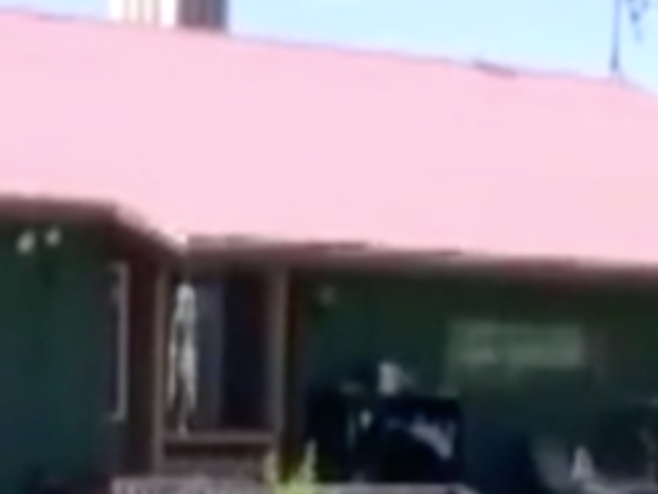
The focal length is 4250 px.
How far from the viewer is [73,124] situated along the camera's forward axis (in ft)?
84.2

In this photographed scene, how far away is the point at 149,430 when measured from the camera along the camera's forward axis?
2442cm

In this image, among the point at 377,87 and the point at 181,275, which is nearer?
the point at 181,275

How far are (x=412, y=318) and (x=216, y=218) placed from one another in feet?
7.03

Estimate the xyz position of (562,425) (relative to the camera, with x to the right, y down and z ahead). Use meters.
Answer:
(1.46, 1.12, 26.74)

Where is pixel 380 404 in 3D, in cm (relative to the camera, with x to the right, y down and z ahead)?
(30, 93, 2510)

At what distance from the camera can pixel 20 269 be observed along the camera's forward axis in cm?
2340

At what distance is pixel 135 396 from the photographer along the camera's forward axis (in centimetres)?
2437

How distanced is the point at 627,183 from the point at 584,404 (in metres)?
2.74

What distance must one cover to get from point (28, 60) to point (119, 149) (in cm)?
247

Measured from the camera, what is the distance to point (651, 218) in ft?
91.6

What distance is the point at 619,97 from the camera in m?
33.4

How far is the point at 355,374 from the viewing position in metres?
25.3

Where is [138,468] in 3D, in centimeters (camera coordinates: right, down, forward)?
(-110, 128, 2446)

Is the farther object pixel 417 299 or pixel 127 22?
pixel 127 22

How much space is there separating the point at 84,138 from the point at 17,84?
55.3 inches

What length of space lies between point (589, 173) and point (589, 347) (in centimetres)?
262

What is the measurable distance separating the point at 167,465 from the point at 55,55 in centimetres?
435

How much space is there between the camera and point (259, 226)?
2392cm

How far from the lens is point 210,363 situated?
2501cm

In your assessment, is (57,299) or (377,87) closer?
(57,299)
